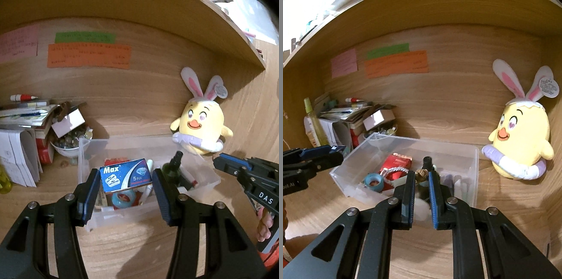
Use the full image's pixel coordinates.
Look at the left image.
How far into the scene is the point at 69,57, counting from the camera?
234 millimetres
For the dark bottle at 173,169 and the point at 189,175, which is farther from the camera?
the point at 189,175
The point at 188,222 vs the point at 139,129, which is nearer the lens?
the point at 188,222
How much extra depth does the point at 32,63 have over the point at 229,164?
47 millimetres
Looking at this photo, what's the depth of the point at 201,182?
274 millimetres
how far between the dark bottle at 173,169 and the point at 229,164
119 millimetres
